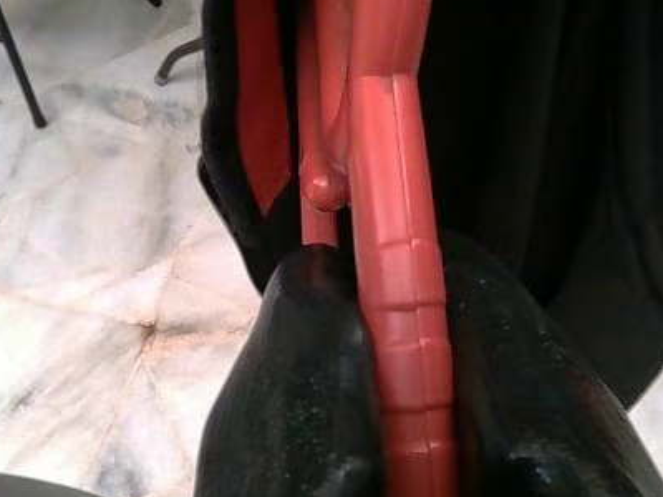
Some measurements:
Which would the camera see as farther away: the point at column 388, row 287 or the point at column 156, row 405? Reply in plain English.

For the point at column 388, row 287 versus the point at column 156, row 405, the deeper object is the point at column 156, row 405.

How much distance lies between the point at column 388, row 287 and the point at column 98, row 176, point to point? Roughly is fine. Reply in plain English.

The Euclidean distance from the point at column 388, row 287 to the point at column 98, row 176 measures 1186 millimetres.

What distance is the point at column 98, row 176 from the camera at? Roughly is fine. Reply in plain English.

The point at column 98, row 176 has a depth from the camera of 1169 millimetres.

